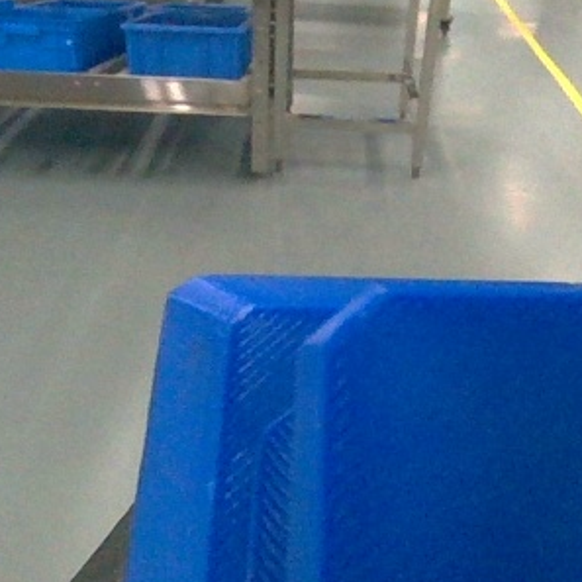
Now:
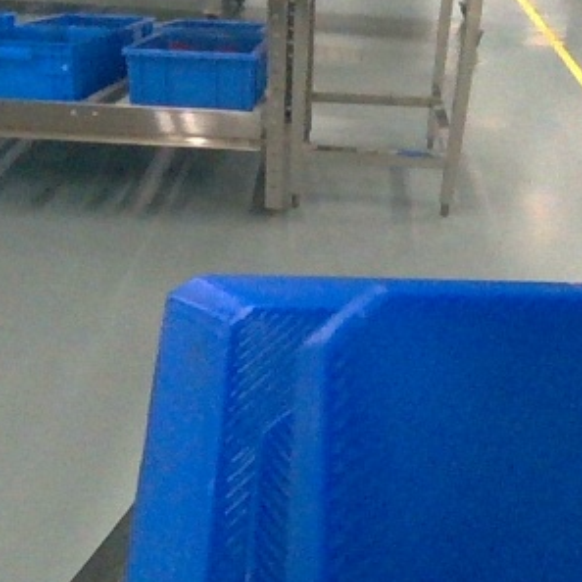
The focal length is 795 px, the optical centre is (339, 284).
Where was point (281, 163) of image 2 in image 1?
[266, 131]
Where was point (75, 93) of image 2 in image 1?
[78, 65]
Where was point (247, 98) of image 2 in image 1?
[235, 69]
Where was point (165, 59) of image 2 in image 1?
[161, 33]
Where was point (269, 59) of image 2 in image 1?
[254, 36]
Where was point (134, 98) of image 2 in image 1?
[132, 70]
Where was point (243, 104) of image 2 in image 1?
[231, 74]
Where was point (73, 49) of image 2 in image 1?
[76, 26]
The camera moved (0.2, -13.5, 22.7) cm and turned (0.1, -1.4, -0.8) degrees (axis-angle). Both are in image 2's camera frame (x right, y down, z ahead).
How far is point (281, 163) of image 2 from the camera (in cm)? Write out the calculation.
Same point in image 1: (266, 131)
Lens distortion: small
Corrected for the turn = (266, 131) rotated by (-0.1, 1.4, 0.8) degrees = (288, 132)
Parallax in y = 132 - 163 = -31 px
Pixels from centre = 132 - 284 = -152 px
Depth = (focal length · move down - pixels from centre · move ahead) / parallax = (795 · (-13.5) - (-152) · 22.7) / (-31) = (-10732.5 - (-3450.4)) / (-31) = -7282.1 / (-31) = 234.9 cm
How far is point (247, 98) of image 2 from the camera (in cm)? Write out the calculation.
Same point in image 1: (235, 69)
Lens distortion: small
Corrected for the turn = (235, 69) rotated by (-0.1, 1.4, 0.8) degrees = (258, 70)
Parallax in y = 70 - 98 = -28 px
Pixels from centre = 70 - 284 = -214 px
Depth = (focal length · move down - pixels from centre · move ahead) / parallax = (795 · (-13.5) - (-214) · 22.7) / (-28) = (-10732.5 - (-4857.8)) / (-28) = -5874.7 / (-28) = 209.8 cm
